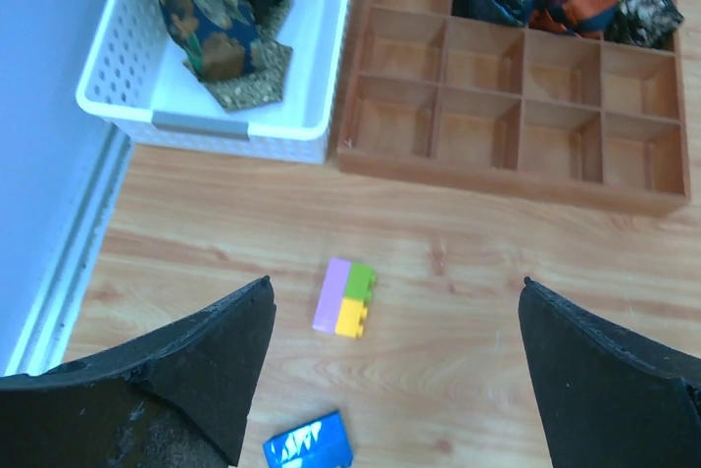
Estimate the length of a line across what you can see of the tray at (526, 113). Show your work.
True size ≈ 34.6 cm
Edges: (349, 79), (684, 127)
Apparent size = √((684 − 349)² + (127 − 79)²) = 338 px
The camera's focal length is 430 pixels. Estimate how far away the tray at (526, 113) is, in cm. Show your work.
Distance = focal length × true size / apparent size = 430 × 34.6 / 338 = 44.0 cm
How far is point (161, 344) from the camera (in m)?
0.09
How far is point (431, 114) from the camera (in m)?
0.45
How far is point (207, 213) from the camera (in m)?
0.42
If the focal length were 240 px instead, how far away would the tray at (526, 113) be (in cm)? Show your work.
Distance = focal length × true size / apparent size = 240 × 34.6 / 338 = 24.6 cm
